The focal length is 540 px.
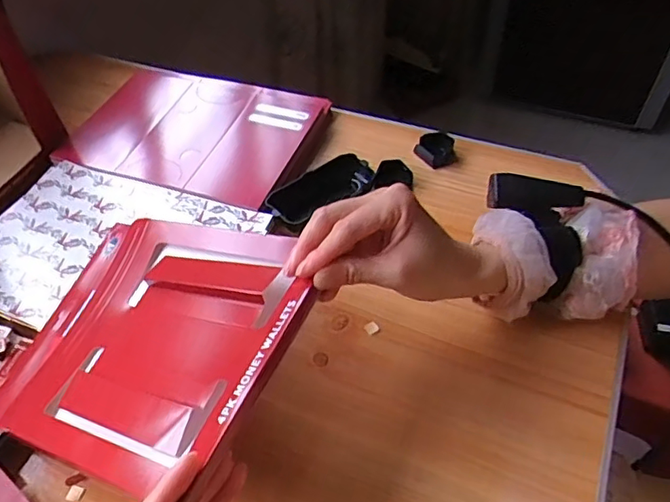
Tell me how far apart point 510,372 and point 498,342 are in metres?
0.028

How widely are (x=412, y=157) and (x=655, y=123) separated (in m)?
1.557

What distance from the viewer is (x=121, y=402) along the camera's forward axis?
350 mm

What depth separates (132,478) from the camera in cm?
30.5

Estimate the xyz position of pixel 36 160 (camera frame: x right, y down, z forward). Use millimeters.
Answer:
(-330, -100, 590)

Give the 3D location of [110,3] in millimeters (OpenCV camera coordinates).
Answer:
(-581, -644, 1396)

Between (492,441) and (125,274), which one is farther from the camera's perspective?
(125,274)

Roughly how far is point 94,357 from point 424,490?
0.257 metres

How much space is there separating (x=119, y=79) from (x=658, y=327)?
79.3 cm

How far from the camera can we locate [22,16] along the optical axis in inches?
31.19

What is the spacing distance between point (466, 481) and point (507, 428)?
2.05 inches

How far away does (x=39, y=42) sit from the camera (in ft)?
2.727

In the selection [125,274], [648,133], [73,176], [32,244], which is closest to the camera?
[125,274]

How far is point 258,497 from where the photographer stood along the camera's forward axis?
37.1 cm

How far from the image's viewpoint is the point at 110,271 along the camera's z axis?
1.493 ft

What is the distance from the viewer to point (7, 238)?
51.5 centimetres

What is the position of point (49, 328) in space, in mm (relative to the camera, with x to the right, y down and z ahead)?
(-237, 65, 440)

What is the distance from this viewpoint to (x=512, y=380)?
0.424m

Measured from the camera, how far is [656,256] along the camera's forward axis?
0.439 meters

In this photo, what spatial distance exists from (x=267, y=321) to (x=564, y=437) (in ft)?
0.762

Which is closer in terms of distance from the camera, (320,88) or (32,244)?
(32,244)

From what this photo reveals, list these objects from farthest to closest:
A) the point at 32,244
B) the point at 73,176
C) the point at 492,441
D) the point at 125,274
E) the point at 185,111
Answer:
1. the point at 185,111
2. the point at 73,176
3. the point at 32,244
4. the point at 125,274
5. the point at 492,441
